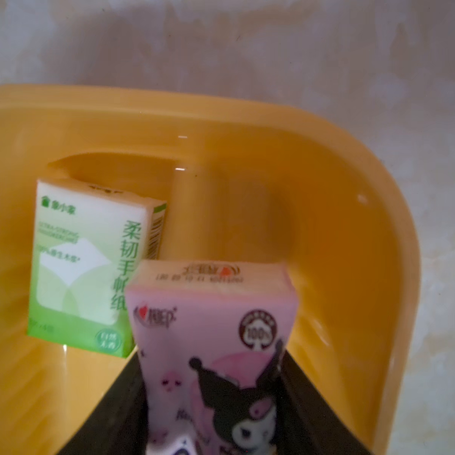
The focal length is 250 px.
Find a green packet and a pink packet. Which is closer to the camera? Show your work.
Green packet: pixel (97, 225), depth: about 11.0 cm
Pink packet: pixel (211, 313), depth: about 6.6 cm
Comparison: 6.6 < 11.0
Answer: pink packet
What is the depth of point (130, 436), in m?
0.069
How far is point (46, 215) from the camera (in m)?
0.110
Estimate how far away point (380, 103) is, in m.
0.126
